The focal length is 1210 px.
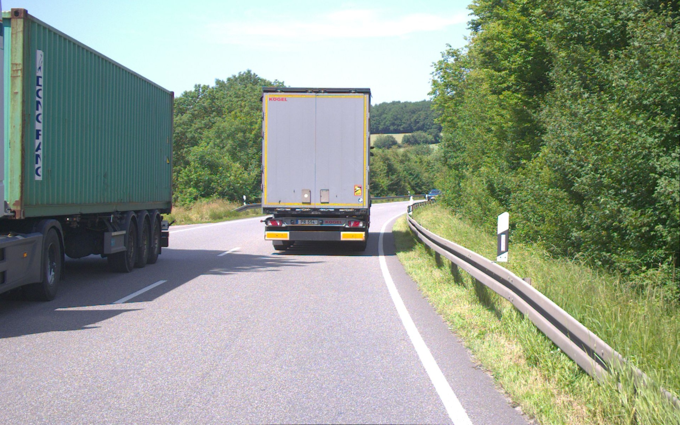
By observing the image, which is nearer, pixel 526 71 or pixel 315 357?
pixel 315 357

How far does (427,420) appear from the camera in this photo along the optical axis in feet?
26.9

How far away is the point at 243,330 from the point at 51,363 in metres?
3.03

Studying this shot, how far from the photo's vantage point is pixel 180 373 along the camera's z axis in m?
10.2

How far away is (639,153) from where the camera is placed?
552 inches

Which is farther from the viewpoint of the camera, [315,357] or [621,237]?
[621,237]

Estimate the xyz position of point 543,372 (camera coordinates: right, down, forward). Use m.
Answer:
(1.67, 1.32, 9.82)

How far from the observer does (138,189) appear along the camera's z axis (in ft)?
72.4

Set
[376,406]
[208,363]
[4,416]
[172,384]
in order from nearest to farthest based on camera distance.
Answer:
1. [4,416]
2. [376,406]
3. [172,384]
4. [208,363]

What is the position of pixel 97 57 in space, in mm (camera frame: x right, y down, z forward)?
(-3684, -2300, 18620)

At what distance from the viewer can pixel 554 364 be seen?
962 centimetres

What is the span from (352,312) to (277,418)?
7302 mm

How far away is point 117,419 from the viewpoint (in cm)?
815

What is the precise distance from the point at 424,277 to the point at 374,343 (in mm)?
9033

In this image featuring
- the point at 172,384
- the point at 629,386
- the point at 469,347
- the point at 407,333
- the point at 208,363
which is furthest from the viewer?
the point at 407,333

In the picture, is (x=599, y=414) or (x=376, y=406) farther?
(x=376, y=406)

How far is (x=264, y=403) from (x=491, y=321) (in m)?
5.05

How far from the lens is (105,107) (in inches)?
752

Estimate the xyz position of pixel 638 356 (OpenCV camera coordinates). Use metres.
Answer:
(1.81, 0.89, 7.30)

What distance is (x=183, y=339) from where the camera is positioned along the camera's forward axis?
12.7 meters

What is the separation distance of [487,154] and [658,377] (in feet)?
151

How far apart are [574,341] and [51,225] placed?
9.83m

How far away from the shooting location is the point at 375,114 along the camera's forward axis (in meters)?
27.7
